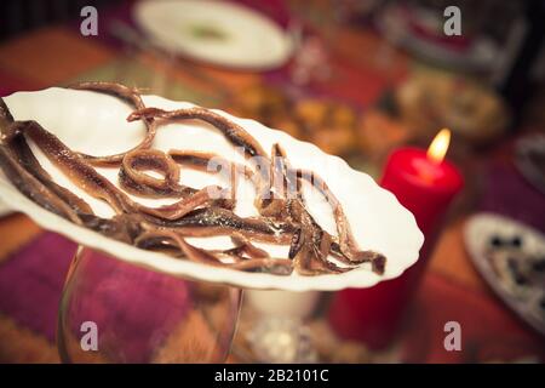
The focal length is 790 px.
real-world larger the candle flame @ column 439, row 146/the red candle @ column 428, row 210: the red candle
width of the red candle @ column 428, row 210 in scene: 5 centimeters
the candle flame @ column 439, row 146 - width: 1 centimeter
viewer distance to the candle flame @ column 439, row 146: 49 centimeters
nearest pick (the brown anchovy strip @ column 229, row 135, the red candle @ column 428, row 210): the brown anchovy strip
